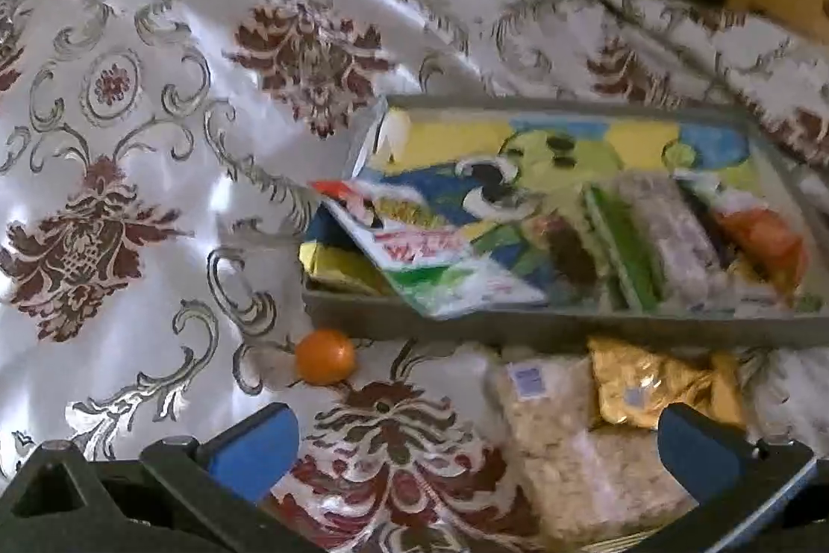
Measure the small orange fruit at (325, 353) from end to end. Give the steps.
Real span ≈ 3.2 cm
Opposite edges: (325, 328), (325, 386)
Span in the image = 386 − 328 = 58 px
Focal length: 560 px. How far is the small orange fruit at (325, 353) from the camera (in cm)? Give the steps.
Distance = focal length × real span ÷ span in the image = 560 × 3.2 ÷ 58 = 30.9 cm
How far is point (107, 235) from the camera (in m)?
0.316
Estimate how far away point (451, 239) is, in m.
0.363
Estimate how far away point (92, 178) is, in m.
0.374
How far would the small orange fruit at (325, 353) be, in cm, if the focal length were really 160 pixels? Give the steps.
Distance = focal length × real span ÷ span in the image = 160 × 3.2 ÷ 58 = 8.8 cm
